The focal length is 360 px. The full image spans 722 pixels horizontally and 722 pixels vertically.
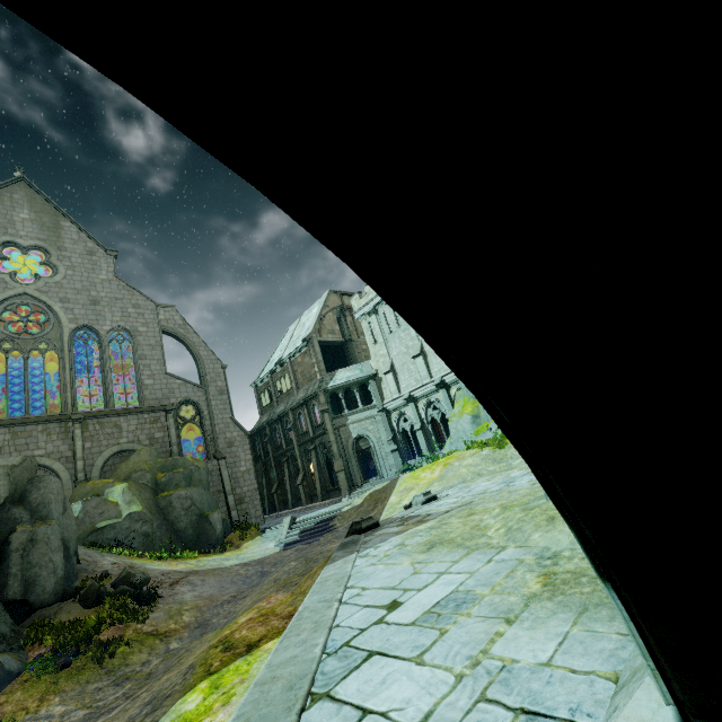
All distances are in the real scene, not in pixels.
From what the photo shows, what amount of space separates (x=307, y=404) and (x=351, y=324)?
35.1 feet

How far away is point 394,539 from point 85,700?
8316 millimetres

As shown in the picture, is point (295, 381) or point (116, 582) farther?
point (295, 381)

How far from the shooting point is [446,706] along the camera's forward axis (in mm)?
2572

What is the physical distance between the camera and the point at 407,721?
254 cm

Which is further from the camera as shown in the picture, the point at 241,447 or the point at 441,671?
the point at 241,447

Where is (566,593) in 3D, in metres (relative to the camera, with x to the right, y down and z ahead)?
(2.06, 2.33, 3.61)

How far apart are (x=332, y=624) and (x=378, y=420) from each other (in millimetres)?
26327

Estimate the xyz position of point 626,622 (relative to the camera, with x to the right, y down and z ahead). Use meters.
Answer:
(1.38, 1.35, 1.87)

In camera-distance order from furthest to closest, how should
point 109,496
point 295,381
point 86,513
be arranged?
point 295,381 > point 109,496 > point 86,513

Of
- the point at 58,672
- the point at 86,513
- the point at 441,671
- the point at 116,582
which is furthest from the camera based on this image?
the point at 86,513

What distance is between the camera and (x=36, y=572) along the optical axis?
12422 millimetres

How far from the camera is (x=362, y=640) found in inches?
156

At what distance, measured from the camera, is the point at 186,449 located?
3356 centimetres

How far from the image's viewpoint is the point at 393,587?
5.36 meters

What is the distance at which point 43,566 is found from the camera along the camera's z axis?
12555 millimetres

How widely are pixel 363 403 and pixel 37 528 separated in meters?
35.7

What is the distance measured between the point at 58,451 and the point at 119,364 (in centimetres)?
1746

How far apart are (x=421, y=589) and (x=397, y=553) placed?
2.40 metres

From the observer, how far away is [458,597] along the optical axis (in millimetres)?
4301

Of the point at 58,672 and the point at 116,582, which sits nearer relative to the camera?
the point at 58,672

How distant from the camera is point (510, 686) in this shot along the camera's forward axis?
2576mm

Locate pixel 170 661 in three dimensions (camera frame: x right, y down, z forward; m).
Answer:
(-5.13, 8.11, 9.73)
